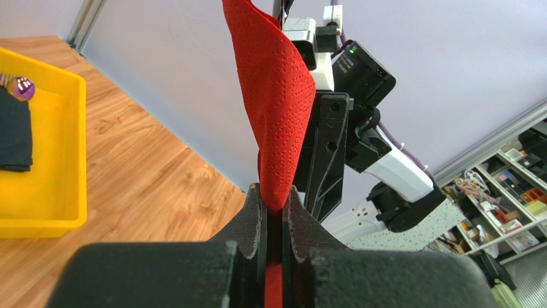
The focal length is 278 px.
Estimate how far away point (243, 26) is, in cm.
10.7
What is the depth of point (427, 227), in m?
2.499
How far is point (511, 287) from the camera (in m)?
3.344
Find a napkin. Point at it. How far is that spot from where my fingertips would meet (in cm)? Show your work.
Where the fingertips would meet: at (276, 192), depth ≈ 14.9 cm
Napkin: at (276, 96), depth ≈ 10.8 cm
Forward = object depth - fingertip depth = 10.8 - 14.9 = -4.1 cm
Right of the fingertips ≈ 0.0 cm
Down from the fingertips ≈ -4.2 cm
Total distance = √(forward² + right² + down²) = √((-4.1)² + 0.0² + (-4.2)²) = 5.9 cm
